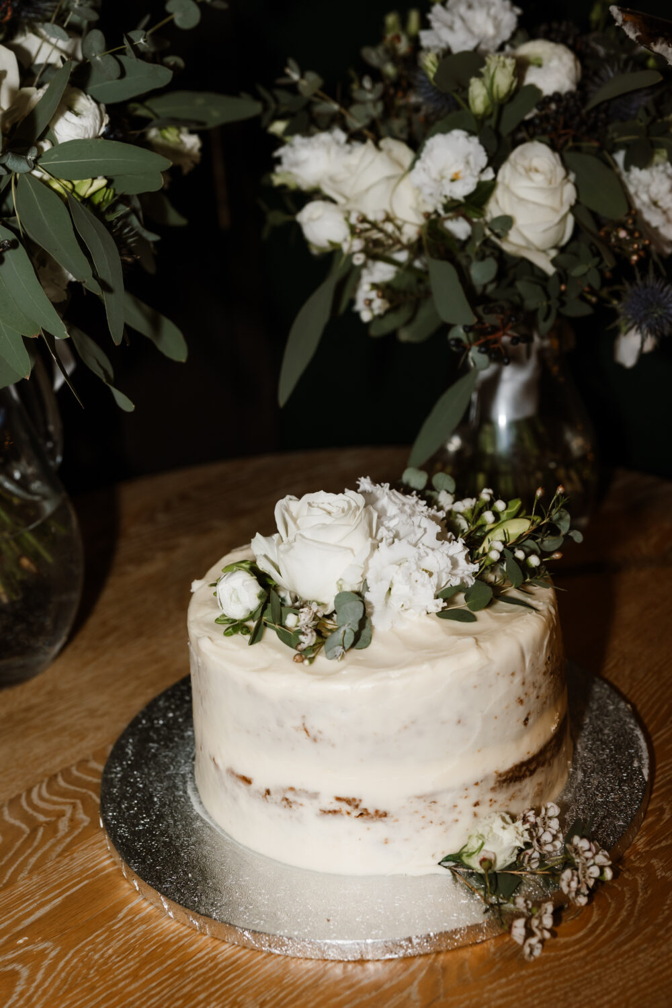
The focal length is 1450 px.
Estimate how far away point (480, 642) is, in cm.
75.7
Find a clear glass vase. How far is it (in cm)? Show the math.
Position in the image: (525, 431)
Endpoints: (519, 495), (535, 334)
Span in the image = √((535 − 519)² + (495 − 334)²) = 162 px
True span ≈ 12.5 cm
Distance from the camera = focal length × true span / span in the image = 1450 × 12.5 / 162 = 111.9 cm
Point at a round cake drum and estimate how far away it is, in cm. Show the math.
Position in the image: (314, 898)
Endpoints: (117, 858), (641, 818)
Span in the image = √((641 − 117)² + (858 − 818)²) = 526 px
True span ≈ 28.7 cm
Distance from the camera = focal length × true span / span in the image = 1450 × 28.7 / 526 = 79.1 cm
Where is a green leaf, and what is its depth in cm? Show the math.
Position in the image: (103, 263)
Endpoints: (70, 195), (120, 342)
Span in the image = √((120 − 70)² + (342 − 195)²) = 155 px
True span ≈ 8.8 cm
Distance from the camera = focal length × true span / span in the image = 1450 × 8.8 / 155 = 82.3 cm
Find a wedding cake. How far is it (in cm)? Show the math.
Position in the image: (375, 685)
Endpoints: (219, 824), (533, 528)
Span in the image = √((533 − 219)² + (824 − 528)²) = 432 px
True span ≈ 22.8 cm
Distance from the camera = focal length × true span / span in the image = 1450 × 22.8 / 432 = 76.5 cm
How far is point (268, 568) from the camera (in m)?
0.79
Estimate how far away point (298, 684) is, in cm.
74.4
